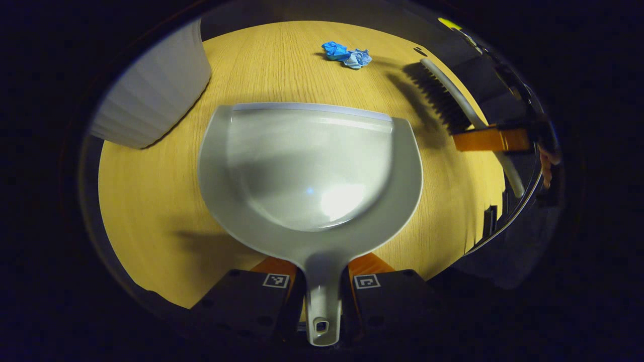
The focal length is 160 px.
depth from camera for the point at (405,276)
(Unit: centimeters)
6.7 centimeters

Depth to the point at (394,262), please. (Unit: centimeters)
16.7 centimeters

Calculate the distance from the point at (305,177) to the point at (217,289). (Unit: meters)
0.121 meters

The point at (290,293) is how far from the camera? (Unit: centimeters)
6.2 centimeters

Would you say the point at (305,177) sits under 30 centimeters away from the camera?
yes

